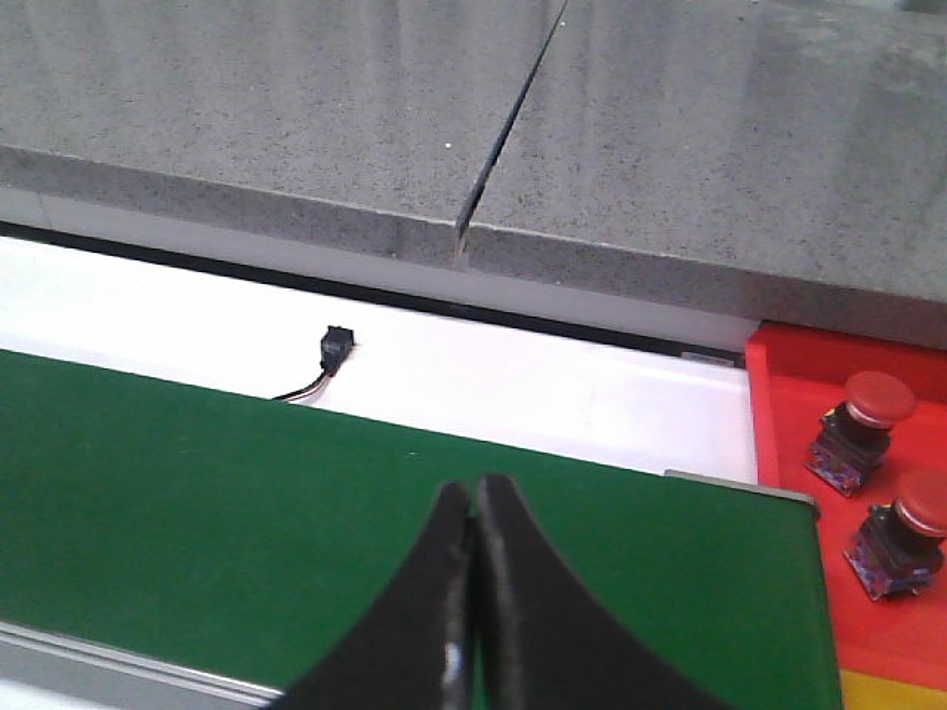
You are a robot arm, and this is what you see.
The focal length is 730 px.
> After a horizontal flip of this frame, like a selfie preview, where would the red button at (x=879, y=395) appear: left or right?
left
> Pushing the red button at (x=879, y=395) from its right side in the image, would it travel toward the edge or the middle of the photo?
the middle
